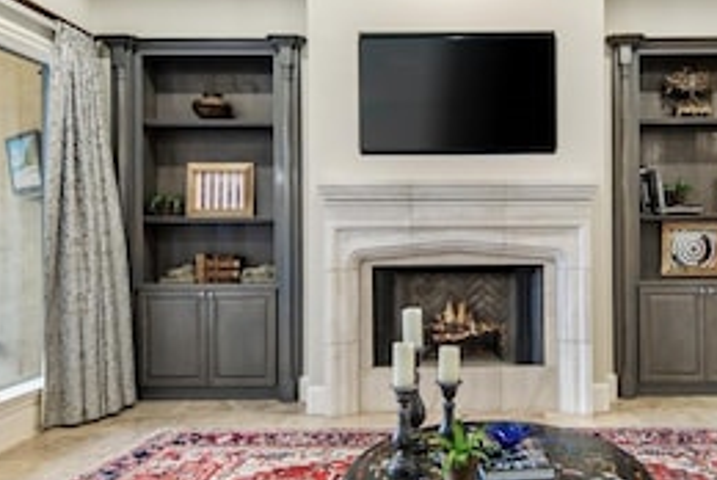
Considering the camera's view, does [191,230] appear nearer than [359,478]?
No

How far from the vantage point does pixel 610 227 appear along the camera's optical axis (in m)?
4.07

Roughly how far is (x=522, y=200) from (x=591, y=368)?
110 centimetres

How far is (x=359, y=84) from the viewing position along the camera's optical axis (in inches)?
162

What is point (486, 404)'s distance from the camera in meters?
3.97

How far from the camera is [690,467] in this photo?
9.02ft

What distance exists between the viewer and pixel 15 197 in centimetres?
424

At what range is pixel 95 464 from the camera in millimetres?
3403

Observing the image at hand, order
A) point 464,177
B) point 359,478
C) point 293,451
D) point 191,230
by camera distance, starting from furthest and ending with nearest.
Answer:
1. point 191,230
2. point 464,177
3. point 293,451
4. point 359,478

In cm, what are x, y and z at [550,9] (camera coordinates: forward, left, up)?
(394, -122, 142)

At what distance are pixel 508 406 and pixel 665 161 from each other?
2.02 m

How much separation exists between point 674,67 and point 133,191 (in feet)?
12.1

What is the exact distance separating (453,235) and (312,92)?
4.01 ft

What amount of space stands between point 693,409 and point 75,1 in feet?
14.9

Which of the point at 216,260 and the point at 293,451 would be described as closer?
the point at 293,451

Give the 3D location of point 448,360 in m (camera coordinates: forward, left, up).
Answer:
(2.05, -0.30, -0.38)

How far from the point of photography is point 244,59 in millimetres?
4724

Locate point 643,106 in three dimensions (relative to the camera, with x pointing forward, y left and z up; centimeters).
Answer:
(427, -200, 92)

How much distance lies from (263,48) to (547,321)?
2.54 m

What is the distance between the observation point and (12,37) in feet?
12.9

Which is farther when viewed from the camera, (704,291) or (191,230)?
(191,230)

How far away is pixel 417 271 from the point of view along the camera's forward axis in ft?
14.3

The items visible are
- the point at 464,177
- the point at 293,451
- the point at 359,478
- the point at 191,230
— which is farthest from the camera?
the point at 191,230
